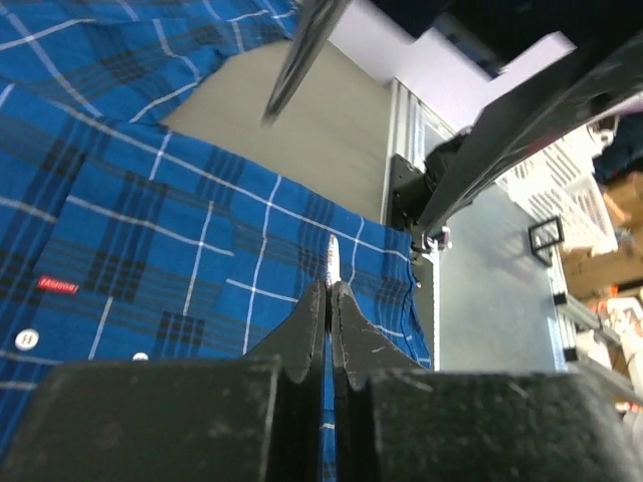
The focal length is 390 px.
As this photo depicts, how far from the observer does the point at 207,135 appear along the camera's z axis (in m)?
0.44

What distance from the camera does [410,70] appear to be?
77.6 centimetres

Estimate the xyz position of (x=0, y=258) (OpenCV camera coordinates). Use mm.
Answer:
(-236, 12, 281)

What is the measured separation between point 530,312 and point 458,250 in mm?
226

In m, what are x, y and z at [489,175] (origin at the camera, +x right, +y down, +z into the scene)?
(0.068, -0.028, 0.162)

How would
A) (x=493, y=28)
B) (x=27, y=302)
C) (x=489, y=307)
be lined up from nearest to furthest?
(x=493, y=28) < (x=27, y=302) < (x=489, y=307)

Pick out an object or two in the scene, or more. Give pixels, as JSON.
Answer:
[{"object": "brooch", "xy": [336, 263]}]

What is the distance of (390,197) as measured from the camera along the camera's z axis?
614 mm

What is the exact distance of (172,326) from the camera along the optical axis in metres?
0.34

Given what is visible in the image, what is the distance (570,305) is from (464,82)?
0.53 metres

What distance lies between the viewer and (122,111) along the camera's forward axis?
1.232ft

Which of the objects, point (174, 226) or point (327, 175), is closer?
point (174, 226)

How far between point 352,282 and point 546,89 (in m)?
0.36

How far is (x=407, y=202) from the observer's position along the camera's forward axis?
0.60 metres

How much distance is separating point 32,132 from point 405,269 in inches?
16.86

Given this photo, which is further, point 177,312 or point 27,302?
point 177,312

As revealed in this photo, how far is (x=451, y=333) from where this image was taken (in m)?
0.58

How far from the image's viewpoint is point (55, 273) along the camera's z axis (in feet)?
0.98
